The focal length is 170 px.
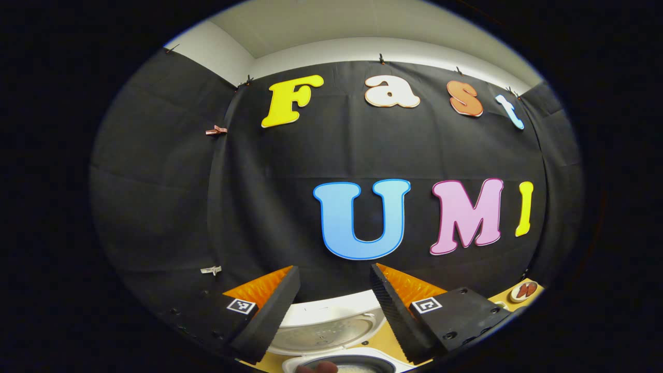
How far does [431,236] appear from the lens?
47.7cm

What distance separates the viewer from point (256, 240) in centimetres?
58.1

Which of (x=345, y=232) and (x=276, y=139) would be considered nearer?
(x=345, y=232)

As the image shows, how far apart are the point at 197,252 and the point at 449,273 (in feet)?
3.379

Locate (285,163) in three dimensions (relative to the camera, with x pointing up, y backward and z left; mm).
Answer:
(110, -613, 179)

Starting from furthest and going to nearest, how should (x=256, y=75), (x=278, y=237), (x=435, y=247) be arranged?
1. (x=256, y=75)
2. (x=278, y=237)
3. (x=435, y=247)

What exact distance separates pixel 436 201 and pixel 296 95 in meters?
0.782

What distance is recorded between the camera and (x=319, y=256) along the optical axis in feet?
1.756

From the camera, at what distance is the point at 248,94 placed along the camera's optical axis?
72.2 cm

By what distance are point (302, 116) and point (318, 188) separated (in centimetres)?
36.0

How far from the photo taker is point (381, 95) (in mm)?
586

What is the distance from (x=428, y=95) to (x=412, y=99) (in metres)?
0.109

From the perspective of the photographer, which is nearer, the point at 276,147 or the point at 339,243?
the point at 339,243

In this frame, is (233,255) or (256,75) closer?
(233,255)

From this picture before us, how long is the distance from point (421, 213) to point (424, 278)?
0.924 ft

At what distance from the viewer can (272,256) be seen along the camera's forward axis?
55.9 centimetres

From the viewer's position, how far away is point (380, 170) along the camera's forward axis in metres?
0.547

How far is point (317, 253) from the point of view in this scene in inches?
21.20

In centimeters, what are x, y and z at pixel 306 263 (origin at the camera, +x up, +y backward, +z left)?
(-30.5, -53.6, 9.3)

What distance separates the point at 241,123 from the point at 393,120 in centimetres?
70.6

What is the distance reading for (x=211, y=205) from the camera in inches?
23.93

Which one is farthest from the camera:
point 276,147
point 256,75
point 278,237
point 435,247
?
point 256,75

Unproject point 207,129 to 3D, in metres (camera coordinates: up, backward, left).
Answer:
(0.332, -0.597, 0.615)
